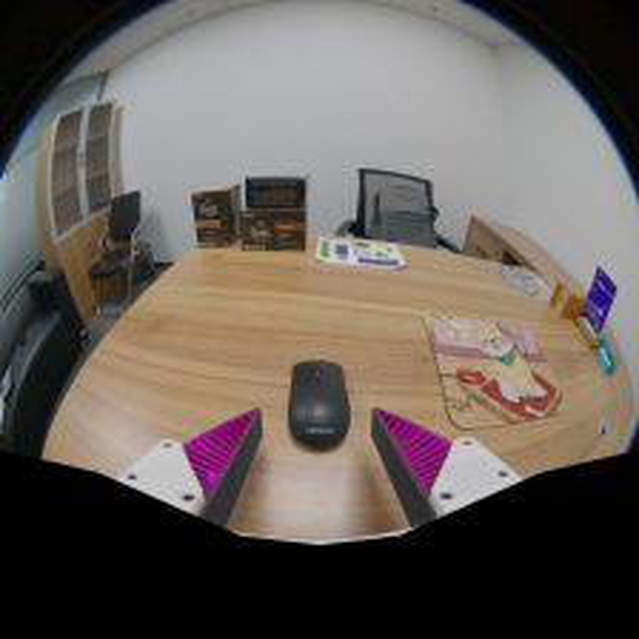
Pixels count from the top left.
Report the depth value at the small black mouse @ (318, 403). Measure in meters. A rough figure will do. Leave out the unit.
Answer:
0.22
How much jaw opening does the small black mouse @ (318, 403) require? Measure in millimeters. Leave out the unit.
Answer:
54
